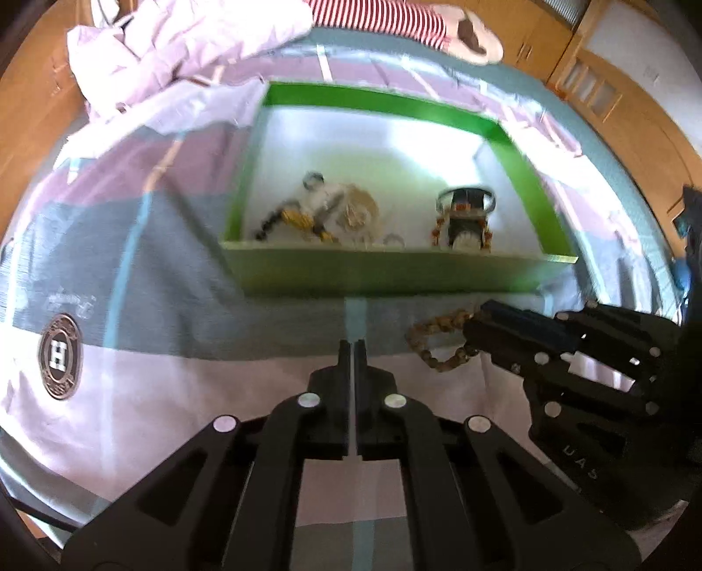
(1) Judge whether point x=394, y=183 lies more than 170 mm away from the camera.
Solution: yep
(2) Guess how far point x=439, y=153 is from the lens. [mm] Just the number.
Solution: 310
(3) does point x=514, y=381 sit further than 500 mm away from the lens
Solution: nope
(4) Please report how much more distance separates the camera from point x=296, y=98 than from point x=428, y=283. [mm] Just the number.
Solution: 42
